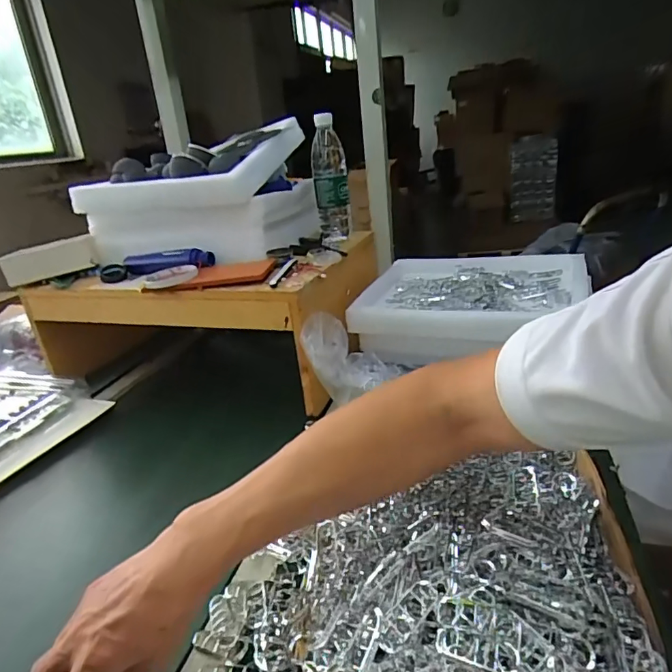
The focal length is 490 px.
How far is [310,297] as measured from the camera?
2.372 ft

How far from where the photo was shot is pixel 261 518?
39.2cm

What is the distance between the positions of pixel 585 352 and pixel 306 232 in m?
0.748

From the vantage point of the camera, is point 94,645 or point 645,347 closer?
point 645,347

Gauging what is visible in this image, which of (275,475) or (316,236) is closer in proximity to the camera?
(275,475)

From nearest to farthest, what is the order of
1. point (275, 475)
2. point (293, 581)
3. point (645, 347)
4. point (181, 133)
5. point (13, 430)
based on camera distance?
1. point (645, 347)
2. point (275, 475)
3. point (293, 581)
4. point (13, 430)
5. point (181, 133)

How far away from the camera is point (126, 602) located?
1.208 feet

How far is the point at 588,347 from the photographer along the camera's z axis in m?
0.300

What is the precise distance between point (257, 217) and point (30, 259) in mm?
413

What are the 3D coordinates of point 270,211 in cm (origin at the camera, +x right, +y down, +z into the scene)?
(-11.3, -21.6, 85.6)

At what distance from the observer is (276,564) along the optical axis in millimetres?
507

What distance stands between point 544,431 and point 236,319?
1.683 feet

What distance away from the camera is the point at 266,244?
875 millimetres

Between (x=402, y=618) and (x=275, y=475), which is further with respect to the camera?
(x=275, y=475)

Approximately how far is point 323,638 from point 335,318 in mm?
476

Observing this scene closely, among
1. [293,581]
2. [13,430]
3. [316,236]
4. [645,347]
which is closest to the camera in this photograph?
[645,347]

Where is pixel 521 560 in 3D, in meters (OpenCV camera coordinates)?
(0.146, 0.177, 0.389)

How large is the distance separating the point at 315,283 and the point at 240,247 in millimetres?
210

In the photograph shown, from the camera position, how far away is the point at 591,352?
298mm

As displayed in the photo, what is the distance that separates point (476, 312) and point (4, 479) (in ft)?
2.428

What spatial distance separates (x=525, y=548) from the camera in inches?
15.72

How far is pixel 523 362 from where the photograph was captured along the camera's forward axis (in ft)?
1.125

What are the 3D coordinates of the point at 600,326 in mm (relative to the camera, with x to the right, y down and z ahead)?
(158, -6, 295)
